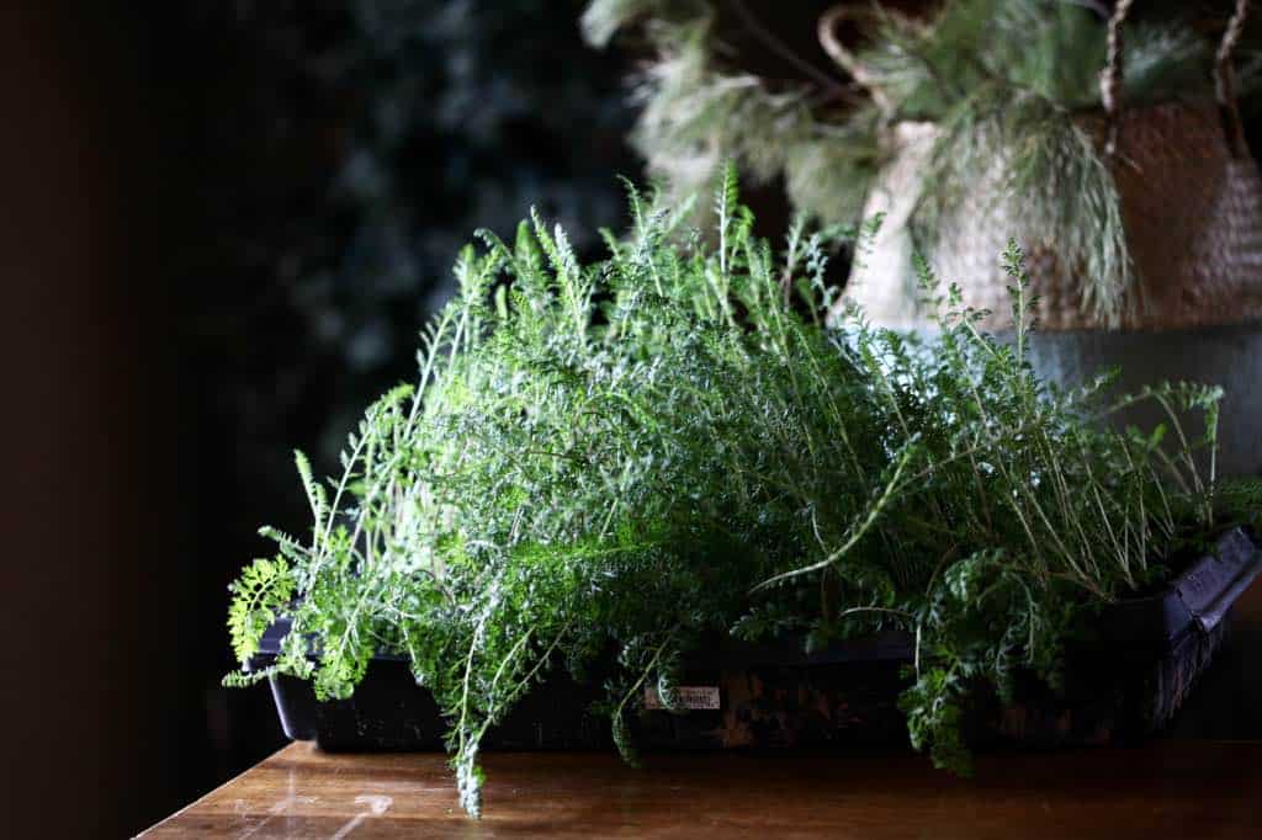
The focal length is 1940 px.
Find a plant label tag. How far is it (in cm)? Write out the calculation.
Location: (687, 697)
Endpoints: (643, 698), (717, 696)
Size in the image = sqrt((717 - 643)**2 + (698 - 696)**2) = 74 px
Real size ~ 4.4 cm
Depth = focal length * real size / size in the image = 1940 * 4.4 / 74 = 115.4 cm
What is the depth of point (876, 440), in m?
1.187
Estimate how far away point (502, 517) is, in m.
1.186
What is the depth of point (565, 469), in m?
1.189
